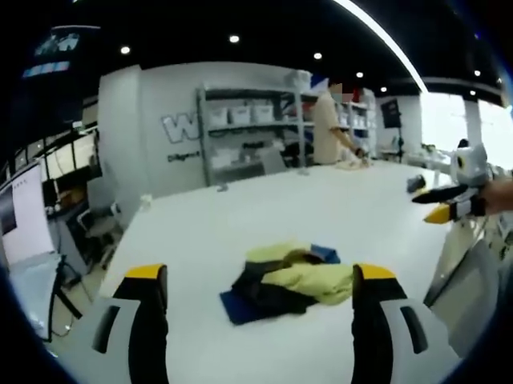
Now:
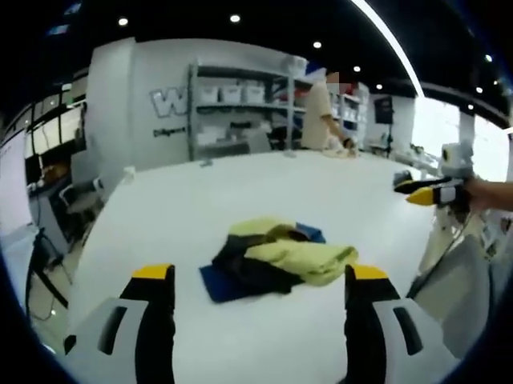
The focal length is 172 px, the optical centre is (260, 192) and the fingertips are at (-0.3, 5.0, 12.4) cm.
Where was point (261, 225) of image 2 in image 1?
[277, 250]
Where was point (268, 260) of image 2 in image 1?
[283, 284]
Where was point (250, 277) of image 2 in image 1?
[267, 300]
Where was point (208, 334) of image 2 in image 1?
[227, 353]
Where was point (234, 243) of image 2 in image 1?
[251, 269]
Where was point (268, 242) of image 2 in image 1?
[284, 268]
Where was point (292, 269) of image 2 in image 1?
[307, 291]
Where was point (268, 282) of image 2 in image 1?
[284, 304]
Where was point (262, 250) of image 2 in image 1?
[278, 275]
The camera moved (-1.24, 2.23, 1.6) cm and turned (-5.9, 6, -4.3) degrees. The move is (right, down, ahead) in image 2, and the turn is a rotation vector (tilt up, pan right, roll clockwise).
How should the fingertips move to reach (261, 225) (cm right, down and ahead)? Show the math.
Same point in image 1: (277, 250)
Lens distortion: small
Without the rotation = (277, 250) rotated by (5.9, -6, 4.3) degrees = (255, 231)
Shift in x = 255 - 261 = -6 px, too small to triangulate
Depth: about 35.1 cm
Right of the camera = (x - centre x) * depth / focal length = (261 - 260) * 35.1 / 172 = 0.2 cm
Down from the camera = (y - centre y) * depth / focal length = (225 - 192) * 35.1 / 172 = 6.7 cm
From the fingertips = (right, down, depth) - fingertips = (0.2, 6.7, 35.1) - (-0.3, 5.0, 12.4) = (0.5, 1.7, 22.7) cm
Between the fingers? no
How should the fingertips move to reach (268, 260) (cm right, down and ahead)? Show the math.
Same point in image 1: (283, 284)
Lens distortion: too large to triangulate
Depth: about 27.0 cm
Right of the camera: about 1.3 cm
Down from the camera: about 11.3 cm
From the fingertips = (right, down, depth) - fingertips = (1.3, 11.3, 27.0) - (-0.3, 5.0, 12.4) = (1.6, 6.3, 14.6) cm
Between the fingers? no
